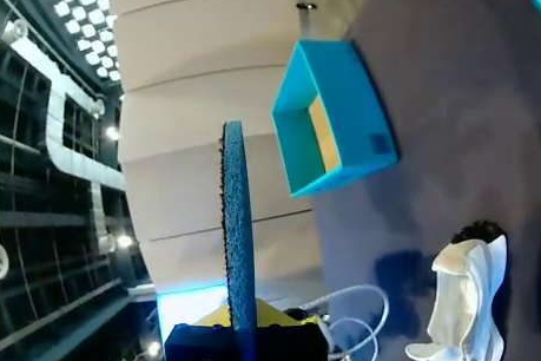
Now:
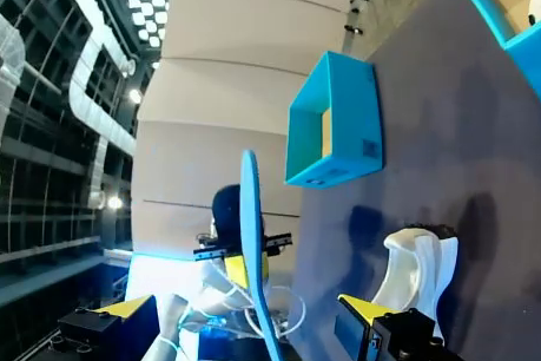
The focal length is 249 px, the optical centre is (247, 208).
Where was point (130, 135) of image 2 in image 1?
[119, 172]
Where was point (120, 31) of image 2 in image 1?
[79, 75]
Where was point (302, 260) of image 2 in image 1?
[329, 264]
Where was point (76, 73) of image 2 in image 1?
[48, 129]
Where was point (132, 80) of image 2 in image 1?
[105, 119]
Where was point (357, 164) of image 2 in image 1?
[370, 164]
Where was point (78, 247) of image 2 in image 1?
[102, 294]
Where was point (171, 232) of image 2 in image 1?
[187, 263]
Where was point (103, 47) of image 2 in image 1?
[67, 96]
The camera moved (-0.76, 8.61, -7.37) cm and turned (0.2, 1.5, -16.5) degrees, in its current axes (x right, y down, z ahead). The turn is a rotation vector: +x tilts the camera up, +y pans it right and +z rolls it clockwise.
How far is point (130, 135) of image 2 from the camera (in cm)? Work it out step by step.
Match in image 1: (119, 172)
Lens distortion: too large to triangulate
Depth ≈ 605.2 cm
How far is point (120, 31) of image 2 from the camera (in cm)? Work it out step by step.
Match in image 1: (79, 75)
Lens distortion: too large to triangulate
Depth ≈ 436.7 cm
